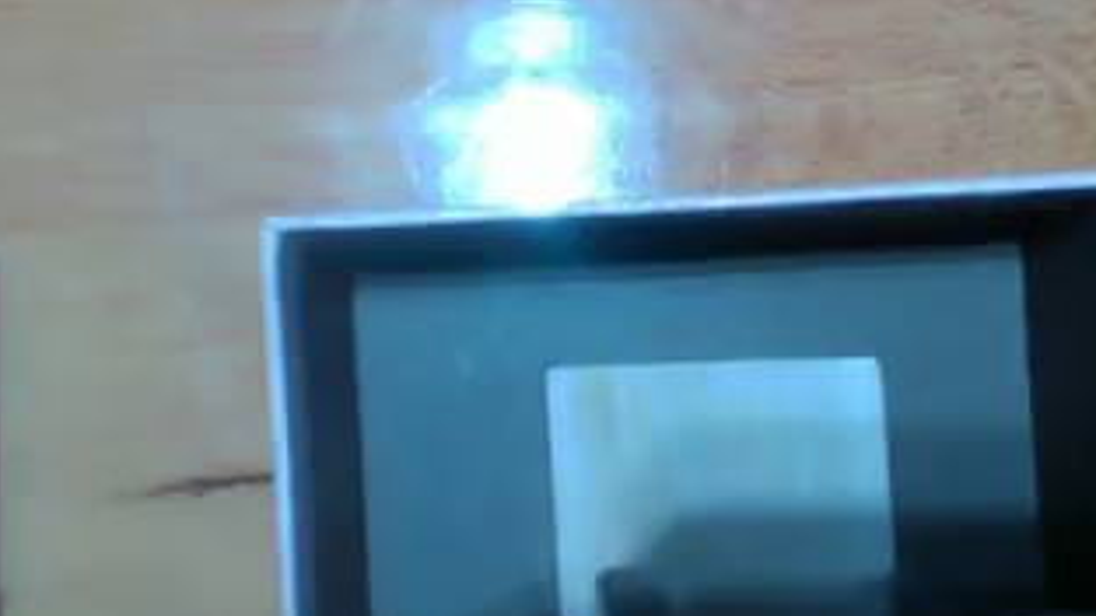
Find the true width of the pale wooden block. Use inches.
2.0 in
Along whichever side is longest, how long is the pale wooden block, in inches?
3.0 in
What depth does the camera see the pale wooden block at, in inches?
14.3 in
